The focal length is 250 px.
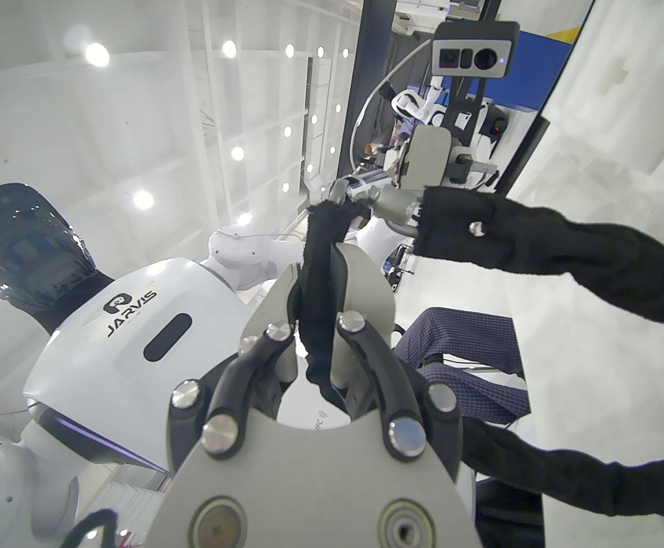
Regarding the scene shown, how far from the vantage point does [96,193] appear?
10.064 ft

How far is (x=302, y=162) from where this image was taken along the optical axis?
22.878 ft

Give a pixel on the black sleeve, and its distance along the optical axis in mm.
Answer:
[317, 290], 117 mm

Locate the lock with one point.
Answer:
(386,199)

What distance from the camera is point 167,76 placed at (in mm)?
3269

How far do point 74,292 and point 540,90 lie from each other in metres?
1.963

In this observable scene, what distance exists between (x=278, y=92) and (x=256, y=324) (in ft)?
20.543

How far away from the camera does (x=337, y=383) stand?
0.317ft

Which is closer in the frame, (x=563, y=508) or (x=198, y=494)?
(x=198, y=494)

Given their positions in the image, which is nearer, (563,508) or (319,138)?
(563,508)

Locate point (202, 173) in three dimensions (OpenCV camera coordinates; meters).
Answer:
(-2.013, -1.609, 4.234)

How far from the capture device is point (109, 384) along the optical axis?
26.4 cm

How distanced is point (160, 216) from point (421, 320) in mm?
4185

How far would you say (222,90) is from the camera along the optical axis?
13.305ft

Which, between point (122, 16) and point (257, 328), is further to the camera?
point (122, 16)

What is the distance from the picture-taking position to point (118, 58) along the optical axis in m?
2.725

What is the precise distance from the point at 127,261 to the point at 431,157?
14.904ft

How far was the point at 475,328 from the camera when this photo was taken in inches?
39.86

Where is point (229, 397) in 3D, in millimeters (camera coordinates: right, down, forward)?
(-24, 35, 67)
